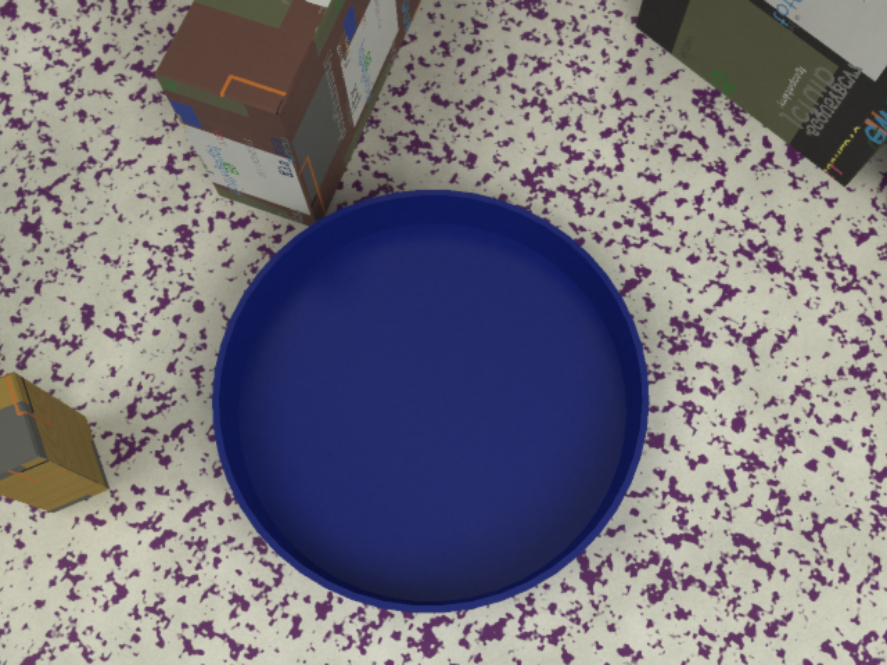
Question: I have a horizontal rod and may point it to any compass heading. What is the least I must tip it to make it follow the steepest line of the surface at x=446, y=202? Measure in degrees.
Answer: 84°

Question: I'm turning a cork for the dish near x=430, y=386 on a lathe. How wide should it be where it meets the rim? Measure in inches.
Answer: 6 in

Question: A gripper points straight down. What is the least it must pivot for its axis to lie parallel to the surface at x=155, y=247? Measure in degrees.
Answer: 90°

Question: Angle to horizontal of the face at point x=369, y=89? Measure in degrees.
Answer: 90°

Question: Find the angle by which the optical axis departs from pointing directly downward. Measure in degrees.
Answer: 18°

